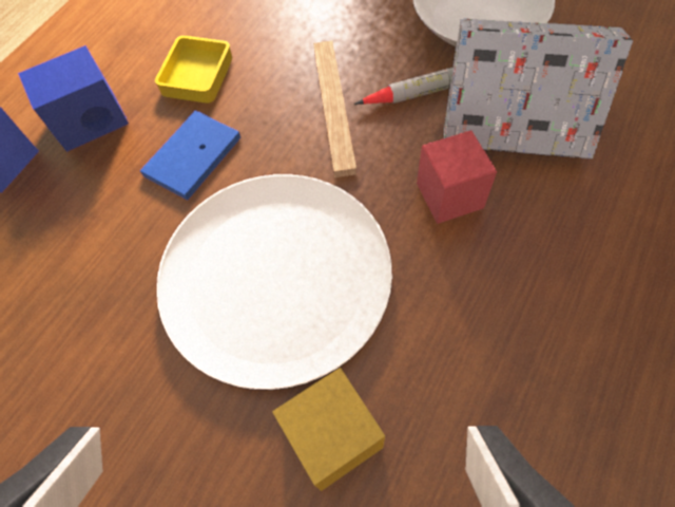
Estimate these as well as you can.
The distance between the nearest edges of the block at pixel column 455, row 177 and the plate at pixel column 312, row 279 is 51 millimeters.
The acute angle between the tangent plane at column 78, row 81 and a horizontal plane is 0 degrees.
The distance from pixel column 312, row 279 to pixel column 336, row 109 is 178 millimeters.
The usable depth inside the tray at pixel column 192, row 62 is 14 millimeters.
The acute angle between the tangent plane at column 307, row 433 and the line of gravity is 90 degrees.
